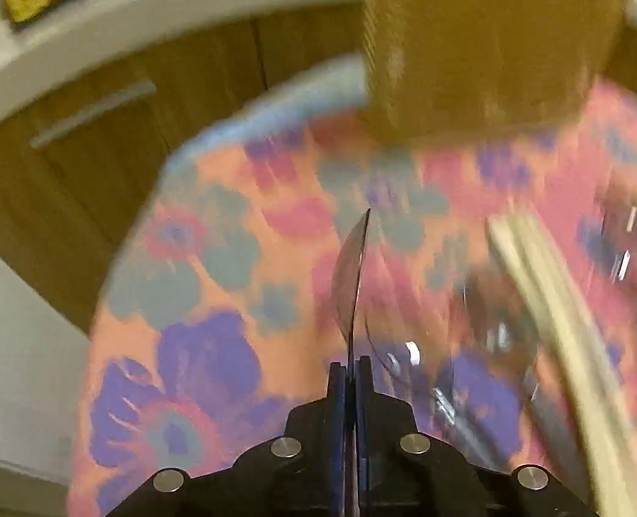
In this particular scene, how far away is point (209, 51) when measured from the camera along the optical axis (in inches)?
11.98

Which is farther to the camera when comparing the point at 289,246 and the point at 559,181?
the point at 559,181

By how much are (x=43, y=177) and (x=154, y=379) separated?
320 mm

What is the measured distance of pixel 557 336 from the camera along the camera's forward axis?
0.480 feet

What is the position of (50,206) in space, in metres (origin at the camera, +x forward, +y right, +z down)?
(0.355, -0.315, -0.065)

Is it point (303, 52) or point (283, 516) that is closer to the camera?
point (283, 516)

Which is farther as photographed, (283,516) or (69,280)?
(69,280)

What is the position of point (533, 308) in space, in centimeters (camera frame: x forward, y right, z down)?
(15.9, 10.3, 2.3)

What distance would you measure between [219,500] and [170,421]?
0.10 metres

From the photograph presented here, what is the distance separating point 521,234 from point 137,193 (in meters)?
0.39

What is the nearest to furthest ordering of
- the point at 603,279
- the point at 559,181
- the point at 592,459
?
the point at 592,459
the point at 603,279
the point at 559,181

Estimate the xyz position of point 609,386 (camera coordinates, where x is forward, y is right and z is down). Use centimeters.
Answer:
(12.9, 13.5, 5.8)

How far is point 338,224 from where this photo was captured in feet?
0.65

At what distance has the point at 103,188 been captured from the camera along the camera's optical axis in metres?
0.37

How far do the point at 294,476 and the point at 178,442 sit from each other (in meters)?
0.09

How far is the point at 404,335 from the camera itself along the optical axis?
0.16 m

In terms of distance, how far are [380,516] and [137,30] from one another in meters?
0.35

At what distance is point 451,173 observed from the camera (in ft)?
0.71

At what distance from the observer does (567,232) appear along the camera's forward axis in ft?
0.61

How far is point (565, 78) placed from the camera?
0.649 ft

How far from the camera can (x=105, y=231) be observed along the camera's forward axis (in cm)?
41.8

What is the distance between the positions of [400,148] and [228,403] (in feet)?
0.58

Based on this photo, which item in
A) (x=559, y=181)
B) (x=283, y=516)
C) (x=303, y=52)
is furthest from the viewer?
(x=303, y=52)
